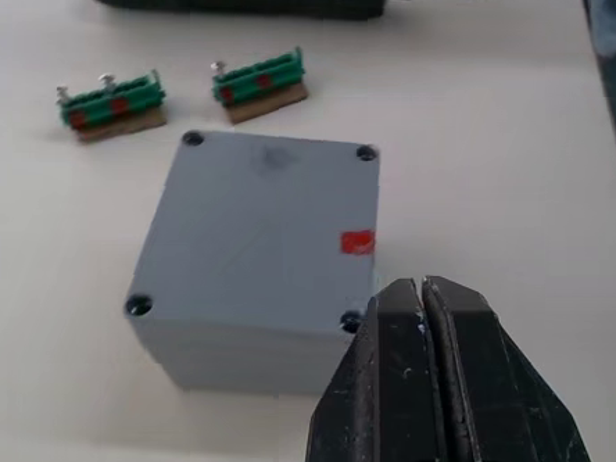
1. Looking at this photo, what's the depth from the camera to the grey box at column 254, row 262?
0.165 meters
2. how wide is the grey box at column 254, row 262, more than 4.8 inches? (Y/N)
N
